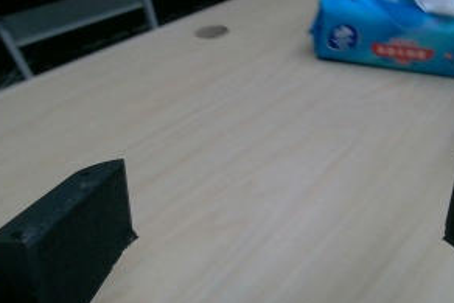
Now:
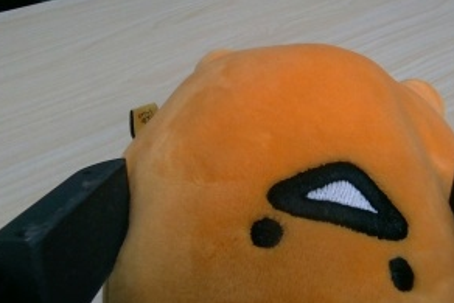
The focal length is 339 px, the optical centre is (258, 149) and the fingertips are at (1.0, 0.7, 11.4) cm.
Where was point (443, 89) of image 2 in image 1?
[208, 187]
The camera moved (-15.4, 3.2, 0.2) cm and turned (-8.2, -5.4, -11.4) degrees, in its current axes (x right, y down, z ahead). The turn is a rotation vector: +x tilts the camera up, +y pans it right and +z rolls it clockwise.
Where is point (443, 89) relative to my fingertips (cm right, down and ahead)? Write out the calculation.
Same point in image 1: (208, 187)
Lens distortion: small
Corrected for the turn = (208, 187) rotated by (8.2, 5.4, 11.4) degrees = (239, 131)
Disparity in x = 239 − 443 = -204 px
Pixels from centre = 239 − 258 = -19 px
Depth = (focal length × move right − pixels from centre × move ahead) ÷ disparity = (339 × (-15.4) − (-19) × 0.2) ÷ (-204) = (-5220.6 − (-3.8)) ÷ (-204) = -5216.8 ÷ (-204) = 25.6 cm
Right of the camera ≈ 14.2 cm
Down from the camera ≈ -4.6 cm
From the fingertips = (right, down, depth) − fingertips = (14.2, -4.6, 25.6) − (1.0, 0.7, 11.4) = (13.2, -5.3, 14.2) cm
Would the fingertips close on that exact spot? no
